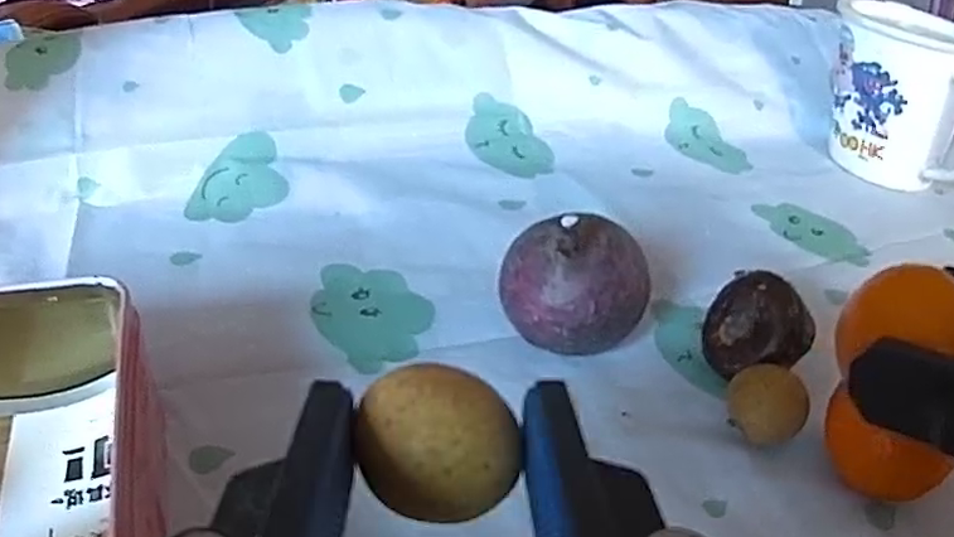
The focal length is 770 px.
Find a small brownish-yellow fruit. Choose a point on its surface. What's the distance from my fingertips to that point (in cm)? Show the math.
Where the fingertips would meet: pixel (435, 411), depth ≈ 13.1 cm
Small brownish-yellow fruit: pixel (434, 431), depth ≈ 11.1 cm
Ahead = object depth - fingertip depth = 11.1 - 13.1 = -2.0 cm
Right of the fingertips ≈ 0.0 cm
Down from the fingertips ≈ -0.2 cm
Total distance = √(ahead² + right² + down²) = √((-2.0)² + 0.0² + (-0.2)²) = 2.0 cm
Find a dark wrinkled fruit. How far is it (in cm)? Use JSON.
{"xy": [756, 318], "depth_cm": 24.5}
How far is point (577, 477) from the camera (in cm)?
9.4
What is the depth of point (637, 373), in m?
0.258
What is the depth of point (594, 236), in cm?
25.1
